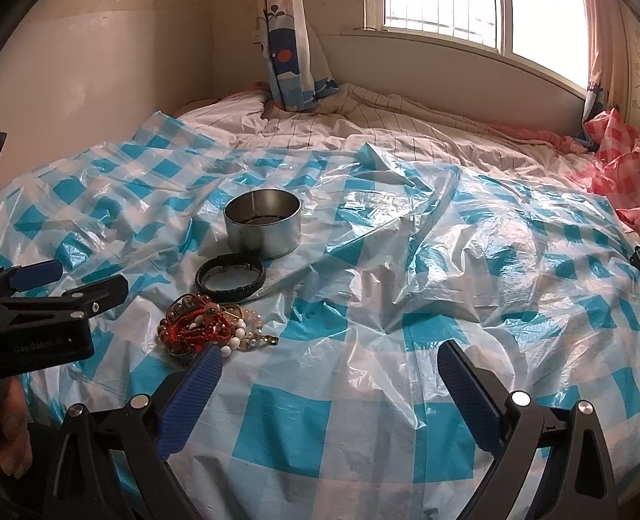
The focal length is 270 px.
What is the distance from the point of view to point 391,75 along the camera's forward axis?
35.74 inches

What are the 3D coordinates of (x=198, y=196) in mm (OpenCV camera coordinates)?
(-230, -120, 455)

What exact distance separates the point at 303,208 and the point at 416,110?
828mm

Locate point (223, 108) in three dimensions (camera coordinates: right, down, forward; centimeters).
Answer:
(-32.4, -50.2, 73.6)

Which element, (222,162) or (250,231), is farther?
(222,162)

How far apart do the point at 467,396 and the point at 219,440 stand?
0.150 metres

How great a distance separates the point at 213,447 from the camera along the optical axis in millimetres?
130

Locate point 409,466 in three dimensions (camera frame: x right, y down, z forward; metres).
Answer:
(0.052, 0.121, 0.114)

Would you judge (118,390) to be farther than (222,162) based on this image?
No

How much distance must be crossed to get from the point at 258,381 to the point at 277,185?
39.4 centimetres

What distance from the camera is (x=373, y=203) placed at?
0.419 meters

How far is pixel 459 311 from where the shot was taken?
0.782 feet

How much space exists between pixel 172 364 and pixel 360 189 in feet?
1.296

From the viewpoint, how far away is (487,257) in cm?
28.2

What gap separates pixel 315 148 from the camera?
0.672 metres

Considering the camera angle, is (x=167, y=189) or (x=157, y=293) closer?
(x=157, y=293)

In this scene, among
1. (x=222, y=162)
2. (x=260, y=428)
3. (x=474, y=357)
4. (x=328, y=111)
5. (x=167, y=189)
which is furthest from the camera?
(x=328, y=111)

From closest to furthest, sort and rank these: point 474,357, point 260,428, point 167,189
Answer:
1. point 260,428
2. point 474,357
3. point 167,189

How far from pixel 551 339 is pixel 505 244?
0.534ft

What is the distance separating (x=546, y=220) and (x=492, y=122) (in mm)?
856

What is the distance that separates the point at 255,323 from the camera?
226mm

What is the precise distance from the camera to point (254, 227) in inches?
11.30

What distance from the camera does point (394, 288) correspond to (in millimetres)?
260
